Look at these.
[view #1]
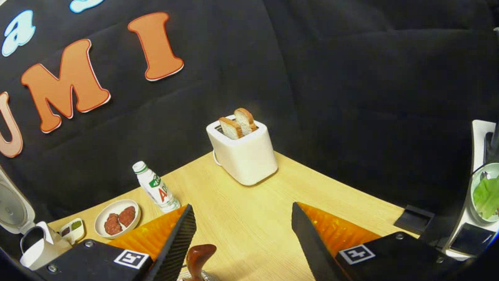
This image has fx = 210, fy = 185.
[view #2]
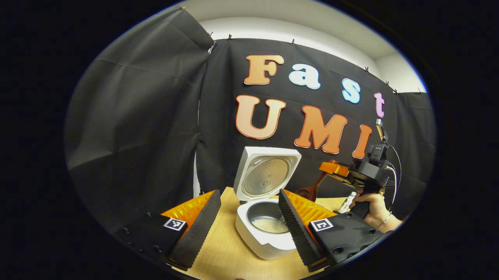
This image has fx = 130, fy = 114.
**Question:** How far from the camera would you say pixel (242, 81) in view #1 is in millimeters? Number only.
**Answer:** 856

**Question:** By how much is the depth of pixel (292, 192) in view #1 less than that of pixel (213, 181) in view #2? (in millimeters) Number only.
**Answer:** 480

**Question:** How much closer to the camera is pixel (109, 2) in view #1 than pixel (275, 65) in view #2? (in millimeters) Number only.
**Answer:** 294

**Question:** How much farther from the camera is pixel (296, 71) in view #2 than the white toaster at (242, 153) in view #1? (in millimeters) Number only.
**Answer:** 231

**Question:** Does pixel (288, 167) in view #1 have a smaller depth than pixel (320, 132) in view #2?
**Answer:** yes

